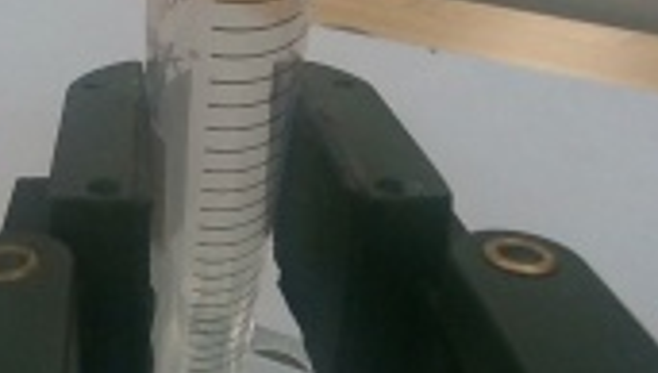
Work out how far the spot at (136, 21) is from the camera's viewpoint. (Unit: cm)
43.5 cm
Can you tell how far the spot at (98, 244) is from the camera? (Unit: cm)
7.5 cm
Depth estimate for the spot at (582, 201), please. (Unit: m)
0.364 m
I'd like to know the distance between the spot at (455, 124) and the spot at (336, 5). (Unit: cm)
15.1 cm
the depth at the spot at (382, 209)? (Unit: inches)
3.1 in
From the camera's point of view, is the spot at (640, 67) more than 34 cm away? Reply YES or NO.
YES
